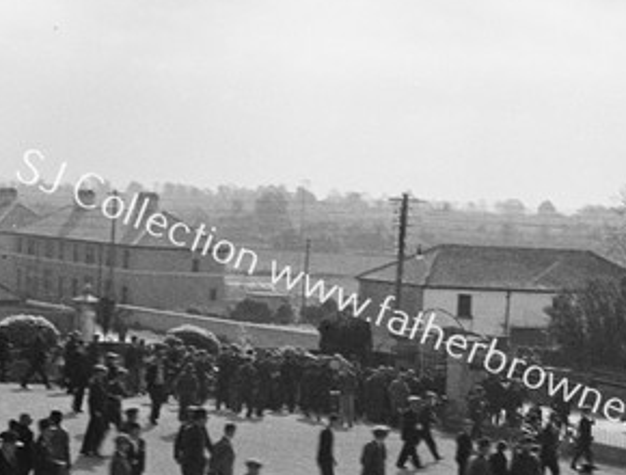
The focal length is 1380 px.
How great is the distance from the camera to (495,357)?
35.3 meters

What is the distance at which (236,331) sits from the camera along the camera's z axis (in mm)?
60345

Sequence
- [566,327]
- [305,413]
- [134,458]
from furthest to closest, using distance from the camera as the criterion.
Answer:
[566,327]
[305,413]
[134,458]

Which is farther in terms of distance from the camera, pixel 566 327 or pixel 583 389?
pixel 566 327

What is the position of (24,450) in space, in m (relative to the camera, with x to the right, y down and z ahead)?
(-3.23, 2.38, 15.30)

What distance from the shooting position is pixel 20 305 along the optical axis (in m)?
50.3

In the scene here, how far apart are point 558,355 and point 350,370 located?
17.4 meters

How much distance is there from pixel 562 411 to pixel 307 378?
207 inches

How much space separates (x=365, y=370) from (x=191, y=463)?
17.3m

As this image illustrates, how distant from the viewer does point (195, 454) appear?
16.1 meters

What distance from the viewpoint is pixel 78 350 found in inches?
955

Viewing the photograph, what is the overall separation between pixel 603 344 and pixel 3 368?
69.2 ft

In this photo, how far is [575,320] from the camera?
44.2 meters

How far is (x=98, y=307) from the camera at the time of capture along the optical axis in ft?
167

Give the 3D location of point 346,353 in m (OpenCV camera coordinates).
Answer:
(0.89, 3.09, 37.00)

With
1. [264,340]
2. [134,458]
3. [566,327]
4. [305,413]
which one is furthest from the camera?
[264,340]

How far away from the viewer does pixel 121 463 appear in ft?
48.5

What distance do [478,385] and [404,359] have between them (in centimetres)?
1069

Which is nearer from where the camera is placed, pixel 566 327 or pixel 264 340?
pixel 566 327

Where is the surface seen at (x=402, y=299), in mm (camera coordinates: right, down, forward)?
(4160, 2874, 64566)

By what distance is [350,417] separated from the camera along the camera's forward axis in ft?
93.0

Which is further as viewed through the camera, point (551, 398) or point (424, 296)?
point (424, 296)

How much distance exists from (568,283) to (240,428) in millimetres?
42453
